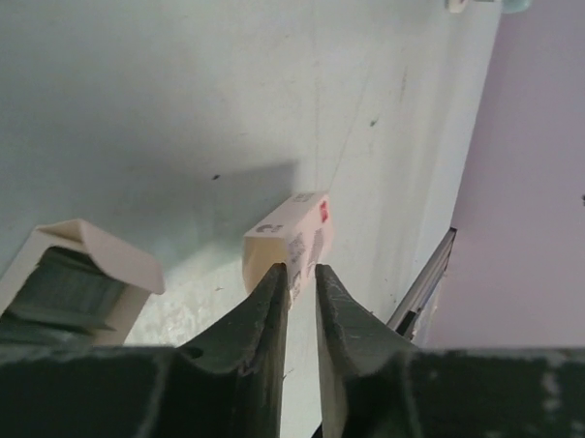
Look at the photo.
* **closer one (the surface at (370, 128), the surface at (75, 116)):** The surface at (75, 116)
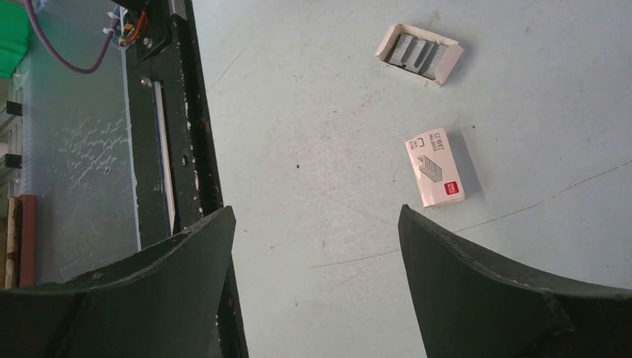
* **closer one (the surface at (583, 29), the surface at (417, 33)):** The surface at (583, 29)
